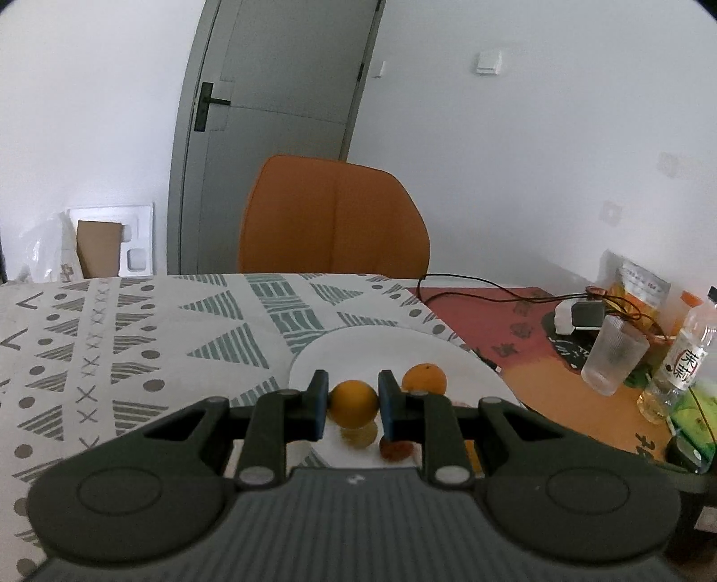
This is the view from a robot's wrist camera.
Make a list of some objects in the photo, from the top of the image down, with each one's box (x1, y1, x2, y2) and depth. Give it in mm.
- gray door: [180, 0, 377, 273]; 1302 mm
- brown leather chair: [238, 155, 430, 278]; 709 mm
- white foam tray: [68, 205, 154, 277]; 1360 mm
- brown cardboard piece: [77, 220, 122, 278]; 1205 mm
- white power adapter: [555, 299, 605, 335]; 525 mm
- clear plastic cup: [581, 315, 649, 396]; 361 mm
- white round plate: [289, 326, 518, 468]; 317 mm
- brown round fruit: [340, 421, 378, 449]; 236 mm
- brown round fruit: [379, 436, 414, 462]; 231 mm

